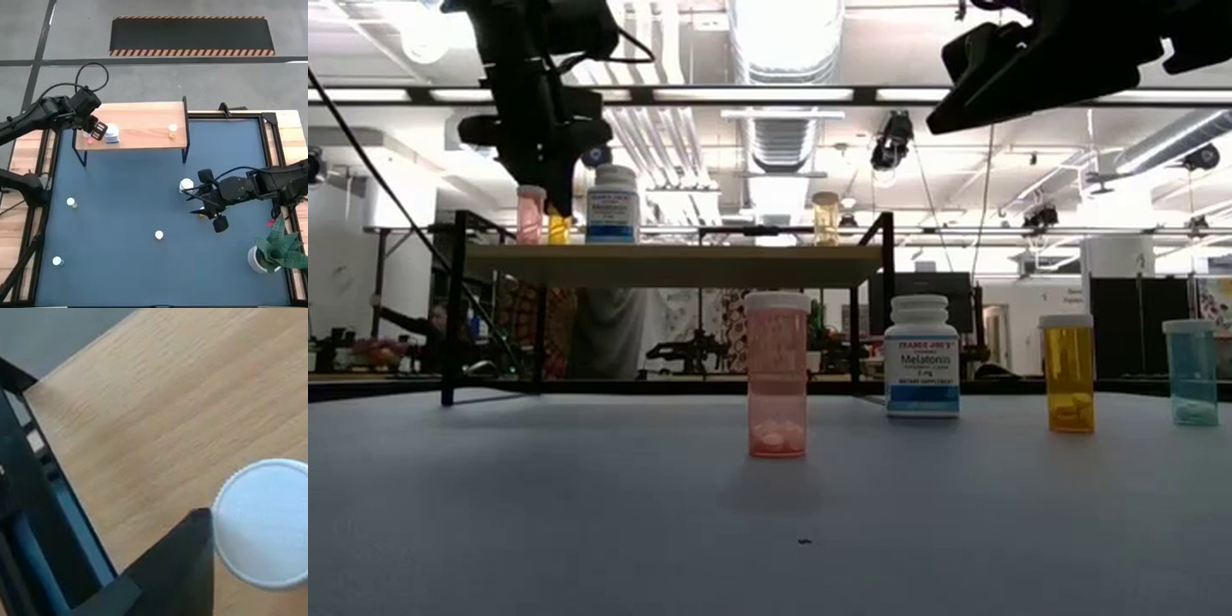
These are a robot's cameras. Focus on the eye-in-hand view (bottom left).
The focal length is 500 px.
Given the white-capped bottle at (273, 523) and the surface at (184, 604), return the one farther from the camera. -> That's the white-capped bottle at (273, 523).
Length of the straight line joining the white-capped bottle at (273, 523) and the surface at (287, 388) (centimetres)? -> Somewhere around 7.9 cm.
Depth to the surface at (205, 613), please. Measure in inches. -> The surface at (205, 613) sits about 3.5 in away.
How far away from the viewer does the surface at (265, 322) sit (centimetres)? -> Its depth is about 17.2 cm.
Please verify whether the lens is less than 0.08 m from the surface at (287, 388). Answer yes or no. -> no
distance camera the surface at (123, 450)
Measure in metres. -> Roughly 0.184 m.
